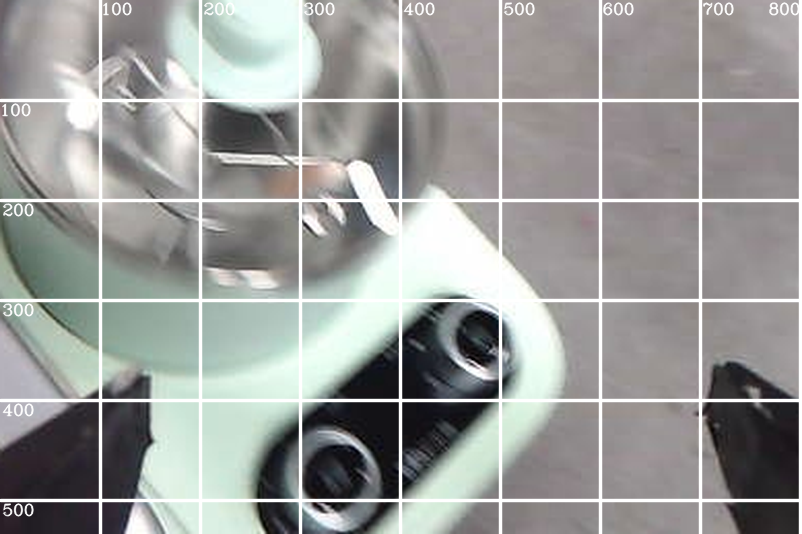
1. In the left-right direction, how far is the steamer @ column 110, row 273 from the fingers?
left: 10.2cm
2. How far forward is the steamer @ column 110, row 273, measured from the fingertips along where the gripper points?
around 16.0cm
